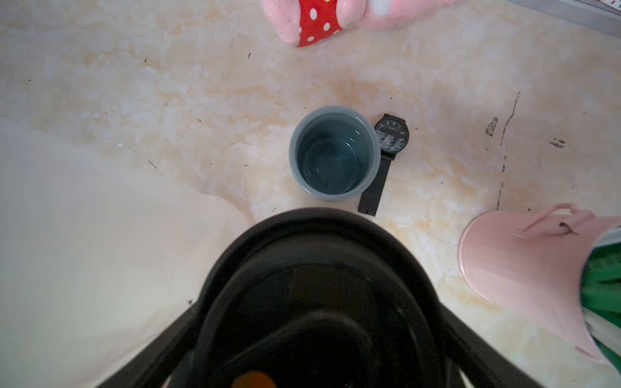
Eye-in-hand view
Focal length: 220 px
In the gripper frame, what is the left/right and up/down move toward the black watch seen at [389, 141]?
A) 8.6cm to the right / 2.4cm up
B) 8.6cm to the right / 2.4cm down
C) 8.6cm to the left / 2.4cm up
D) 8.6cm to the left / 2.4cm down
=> A)
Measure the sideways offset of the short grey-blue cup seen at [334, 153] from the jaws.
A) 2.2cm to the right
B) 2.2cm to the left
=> A)
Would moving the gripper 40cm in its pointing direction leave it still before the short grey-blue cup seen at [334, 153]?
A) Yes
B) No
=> B)
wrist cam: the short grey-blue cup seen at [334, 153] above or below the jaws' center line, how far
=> 1.5cm up.
